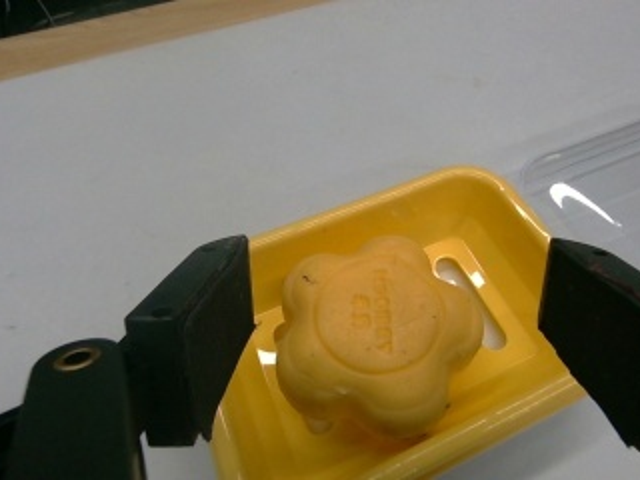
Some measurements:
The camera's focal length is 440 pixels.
- I want to know how far the yellow soap dish located at x=489, y=201 is from the camera. Tell me briefly.
- The yellow soap dish located at x=489, y=201 sits about 16.6 centimeters away.
- Find the distance between the point at x=179, y=455 and the camera. Tell me briefly.
- Somewhere near 15.3 centimeters.
- Is the camera more than 40 centimeters away from the point at x=505, y=291?
- No
- The point at x=625, y=141 vs the orange flower-shaped soap located at x=381, y=335: is the first one farther from the camera?
- Yes
- Can you tell how far the point at x=171, y=145 is from the camera? Tell me briefly.
- It's roughly 23.9 centimeters from the lens.
- For this image, determine the depth of the point at x=255, y=205. Tell me briefly.
- Maybe 21.3 centimeters.
